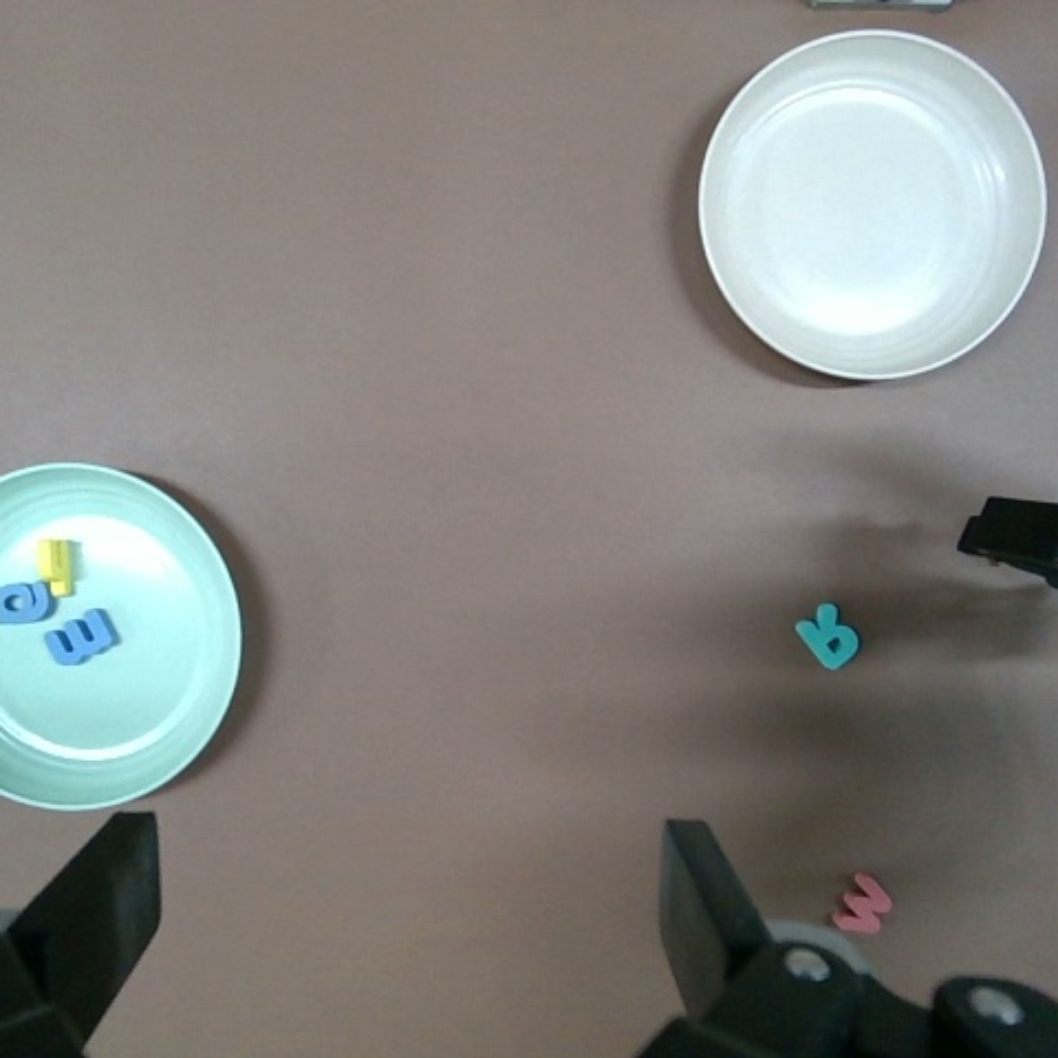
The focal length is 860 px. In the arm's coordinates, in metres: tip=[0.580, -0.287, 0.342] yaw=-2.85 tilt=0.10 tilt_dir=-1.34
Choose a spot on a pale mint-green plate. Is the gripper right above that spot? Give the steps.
Pale mint-green plate: pixel (93, 732)
Where the gripper would land: (446, 650)
Offset right in the image ≈ -0.211 m
Offset up in the image ≈ -0.044 m
Image right, in the arm's axes = (cos(yaw), sin(yaw)) = (cos(-2.85), sin(-2.85)) = (-0.958, -0.287)
Image up, in the arm's axes = (-sin(yaw), cos(yaw)) = (0.287, -0.958)
Move = offset right × image right + offset up × image up = -0.211 × (-0.958, -0.287) + (-0.044) × (0.287, -0.958) = (0.190, 0.103) m
Goal = tip + move = (0.580, -0.287) + (0.190, 0.103) = (0.770, -0.184) m
Distance to move = √(0.190² + 0.103²) = 0.216 m
Lined up (within 0.02 m)? 0.216 ≥ 0.02, so no
